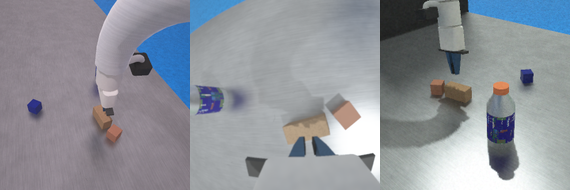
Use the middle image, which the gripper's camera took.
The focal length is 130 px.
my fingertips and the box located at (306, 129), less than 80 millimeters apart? yes
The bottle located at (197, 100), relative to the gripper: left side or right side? left
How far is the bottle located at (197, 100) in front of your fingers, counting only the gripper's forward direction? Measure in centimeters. 2.1 centimeters
